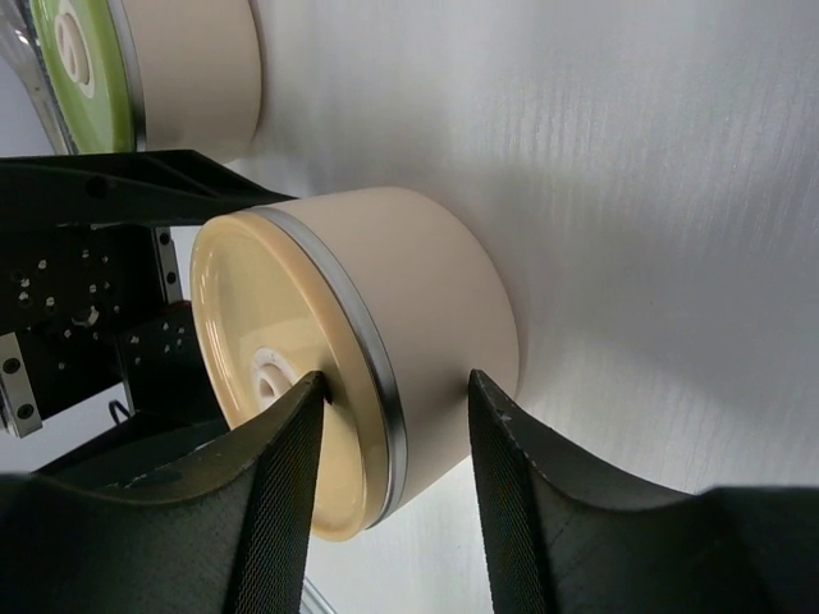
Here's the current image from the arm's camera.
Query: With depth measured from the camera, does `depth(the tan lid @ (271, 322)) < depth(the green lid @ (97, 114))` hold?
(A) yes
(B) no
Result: (A) yes
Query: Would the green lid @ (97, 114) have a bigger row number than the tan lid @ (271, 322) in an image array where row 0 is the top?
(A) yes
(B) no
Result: (B) no
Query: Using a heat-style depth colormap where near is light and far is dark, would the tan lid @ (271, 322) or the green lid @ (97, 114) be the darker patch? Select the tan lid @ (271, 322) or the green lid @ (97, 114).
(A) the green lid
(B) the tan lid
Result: (A) the green lid
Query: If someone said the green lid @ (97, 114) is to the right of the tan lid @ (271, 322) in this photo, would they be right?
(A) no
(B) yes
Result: (A) no
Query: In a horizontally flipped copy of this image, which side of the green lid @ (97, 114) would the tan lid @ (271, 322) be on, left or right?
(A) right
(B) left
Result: (B) left
